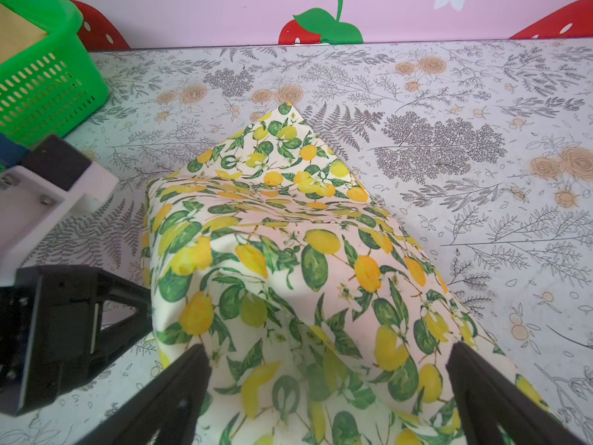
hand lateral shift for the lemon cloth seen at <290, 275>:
left 2.1 cm
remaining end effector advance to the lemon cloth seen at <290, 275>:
4.2 cm
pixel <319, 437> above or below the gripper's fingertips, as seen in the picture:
below
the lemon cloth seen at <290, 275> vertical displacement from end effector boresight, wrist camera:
up 0.4 cm
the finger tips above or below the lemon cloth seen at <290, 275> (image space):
below
